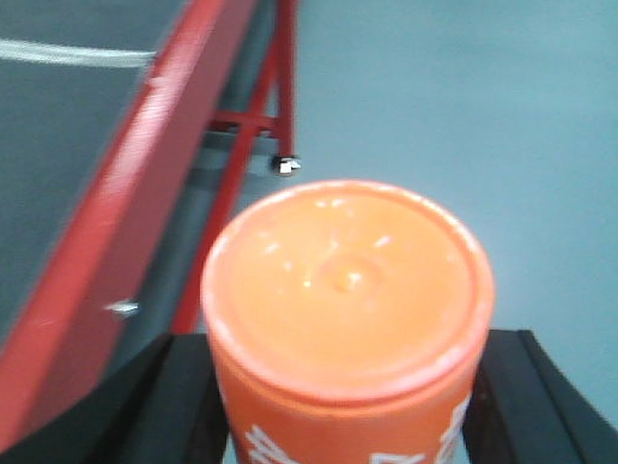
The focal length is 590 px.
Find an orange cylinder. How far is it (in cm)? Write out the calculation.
Location: (347, 277)
Endpoints: (210, 347), (484, 347)
Apparent size = 484 - 210 = 274 px
Real size ~ 4.4 cm
Distance from the camera = focal length * real size / apparent size = 590 * 4.4 / 274 = 9.5 cm
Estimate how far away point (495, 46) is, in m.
1.968
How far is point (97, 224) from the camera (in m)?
0.451
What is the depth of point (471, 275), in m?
0.101
